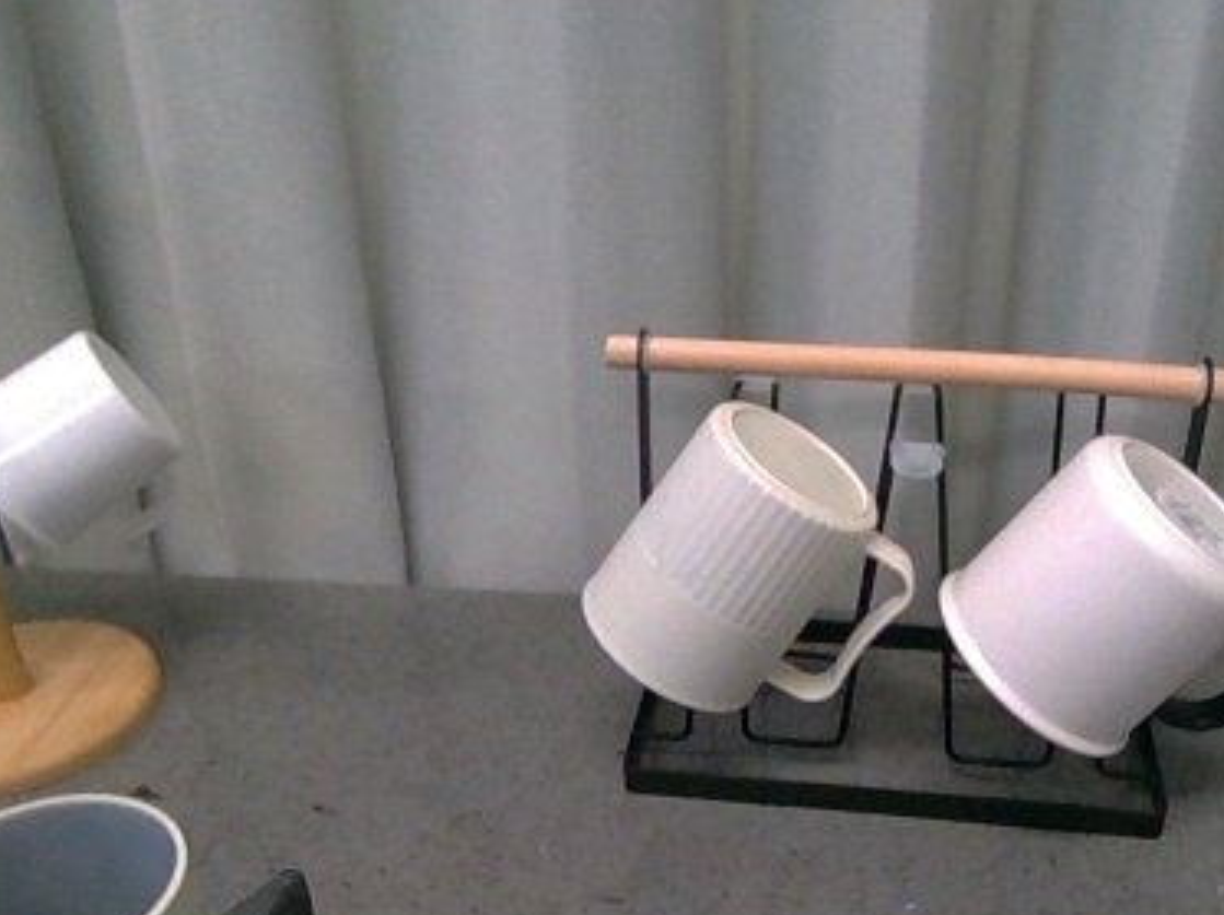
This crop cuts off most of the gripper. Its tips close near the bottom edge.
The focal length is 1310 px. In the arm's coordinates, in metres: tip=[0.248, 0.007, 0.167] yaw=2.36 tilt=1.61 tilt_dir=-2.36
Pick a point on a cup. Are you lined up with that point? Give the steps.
Cup: at (759, 523)
Going straight down, the gripper lands: below the picture
Gap right in the picture: about 0.002 m
Gap up in the picture: about 0.351 m
Picture right, in the arm's axes = (cos(yaw), sin(yaw)) = (cos(2.36), sin(2.36)) = (-0.710, 0.704)
Picture up, in the arm's axes = (-sin(yaw), cos(yaw)) = (-0.704, -0.710)
Move = gap right * picture right + gap up * picture up = 0.002 * (-0.710, 0.704) + 0.351 * (-0.704, -0.710) = (-0.249, -0.248) m
New position = tip + move = (0.248, 0.007) + (-0.249, -0.248) = (-0.001, -0.241) m
Length of the move = sqrt((-0.249)^2 + (-0.248)^2) = 0.351 m
Lined up (within 0.02 m)? 0.351 >= 0.02, so no
